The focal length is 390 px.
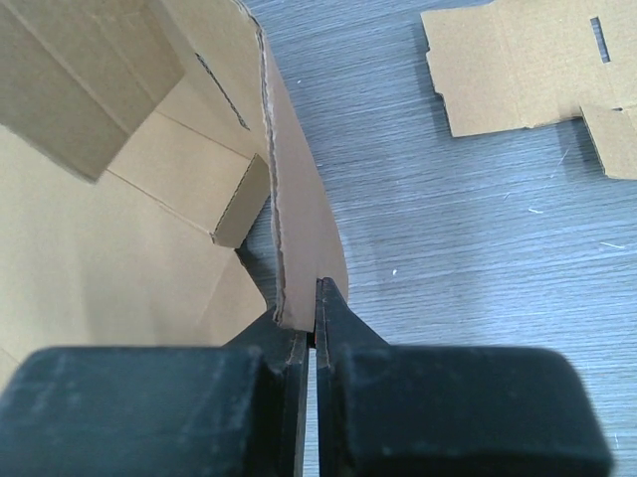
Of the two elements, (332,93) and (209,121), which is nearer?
(209,121)

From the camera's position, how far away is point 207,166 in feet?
0.891

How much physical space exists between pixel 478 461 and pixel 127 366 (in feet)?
0.097

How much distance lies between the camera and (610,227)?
0.760 feet

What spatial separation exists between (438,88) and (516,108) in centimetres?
5.1

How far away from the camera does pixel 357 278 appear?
264 mm

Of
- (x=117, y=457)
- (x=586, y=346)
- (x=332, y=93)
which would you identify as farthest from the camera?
(x=332, y=93)

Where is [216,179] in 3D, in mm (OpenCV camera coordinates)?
(-72, -41, 269)

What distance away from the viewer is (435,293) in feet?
0.828

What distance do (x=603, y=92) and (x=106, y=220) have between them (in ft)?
1.126

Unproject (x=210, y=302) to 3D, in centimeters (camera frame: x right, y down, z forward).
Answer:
(-7.6, 4.5, 26.9)

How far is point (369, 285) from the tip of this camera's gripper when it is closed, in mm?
119

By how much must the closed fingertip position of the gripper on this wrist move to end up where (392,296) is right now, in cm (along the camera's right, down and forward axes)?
(5.1, 2.1, 10.9)

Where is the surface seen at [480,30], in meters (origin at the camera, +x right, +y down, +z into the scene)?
(0.102, -0.133, 0.247)

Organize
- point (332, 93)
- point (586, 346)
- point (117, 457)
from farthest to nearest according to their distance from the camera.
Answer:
point (332, 93) > point (586, 346) > point (117, 457)

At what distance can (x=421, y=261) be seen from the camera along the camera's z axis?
10.06 inches

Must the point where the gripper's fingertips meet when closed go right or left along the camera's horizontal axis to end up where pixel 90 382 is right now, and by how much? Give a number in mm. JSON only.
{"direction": "left", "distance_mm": 17}

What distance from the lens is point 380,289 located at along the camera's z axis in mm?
260

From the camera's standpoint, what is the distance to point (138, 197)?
0.934 ft

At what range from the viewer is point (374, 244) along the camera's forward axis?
10.35 inches

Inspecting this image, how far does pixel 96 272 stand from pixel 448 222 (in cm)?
25.3

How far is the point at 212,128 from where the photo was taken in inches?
10.06

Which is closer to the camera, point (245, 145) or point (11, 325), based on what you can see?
point (245, 145)

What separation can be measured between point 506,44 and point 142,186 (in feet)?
0.870

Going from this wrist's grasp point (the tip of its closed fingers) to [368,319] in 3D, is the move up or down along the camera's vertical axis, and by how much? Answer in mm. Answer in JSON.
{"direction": "down", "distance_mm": 37}

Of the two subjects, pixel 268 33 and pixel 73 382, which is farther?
pixel 268 33

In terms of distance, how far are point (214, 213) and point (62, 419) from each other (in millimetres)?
245
